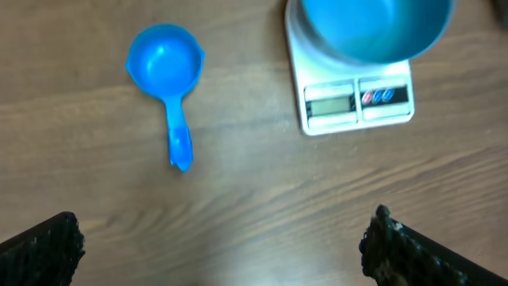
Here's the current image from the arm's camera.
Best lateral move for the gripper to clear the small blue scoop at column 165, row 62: right.
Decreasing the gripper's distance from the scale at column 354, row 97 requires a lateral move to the right.
